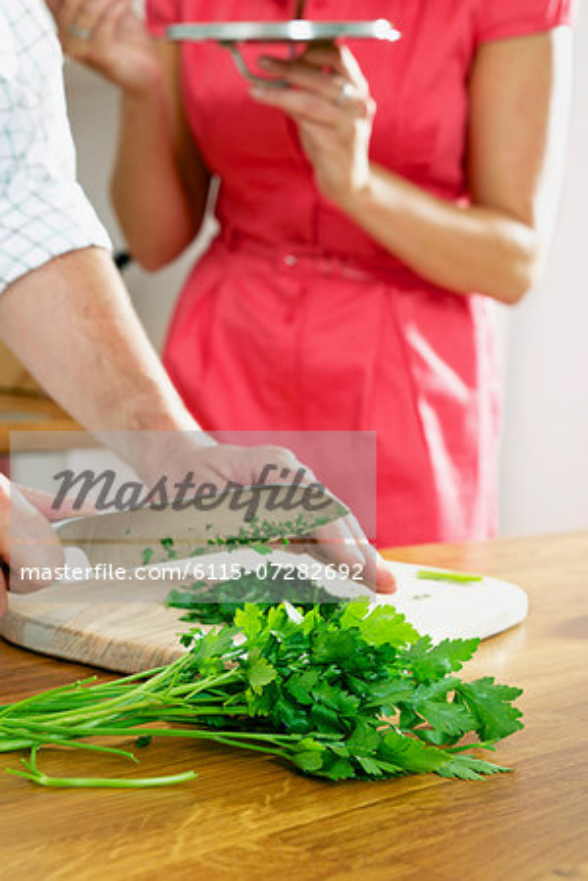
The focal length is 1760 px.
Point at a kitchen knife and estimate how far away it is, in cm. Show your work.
Position in the image: (200, 525)
Edges: (63, 545), (342, 504)
Span in pixels = sqrt((342 - 63)^2 + (545 - 504)^2) = 282 px
Physical span ≈ 19.0 cm
Depth = focal length * physical span / span in pixels = 1760 * 19.0 / 282 = 118.6 cm
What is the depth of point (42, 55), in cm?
135.4
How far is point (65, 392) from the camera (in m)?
1.35
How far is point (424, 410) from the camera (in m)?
1.67
